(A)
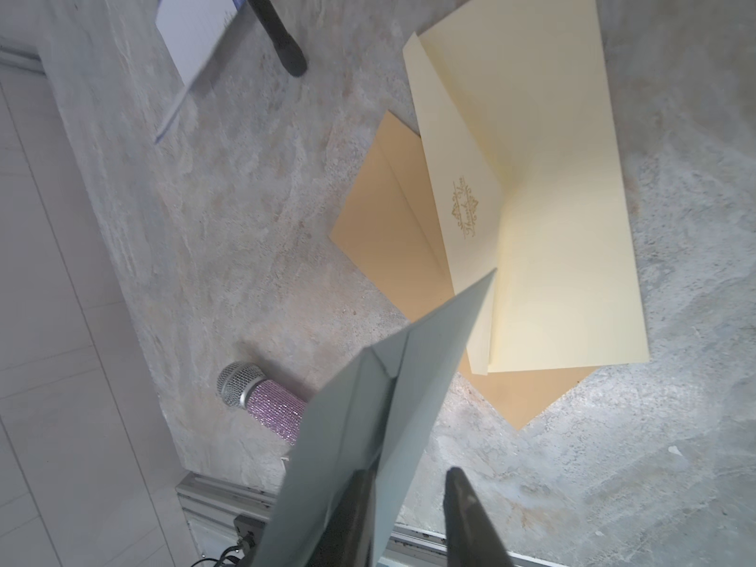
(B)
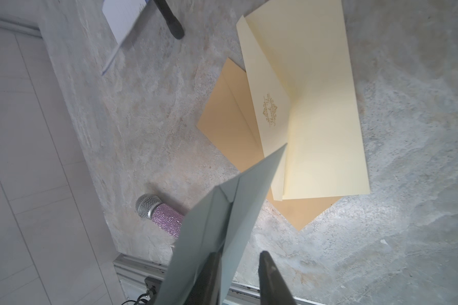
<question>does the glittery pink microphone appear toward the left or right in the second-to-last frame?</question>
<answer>Left.</answer>
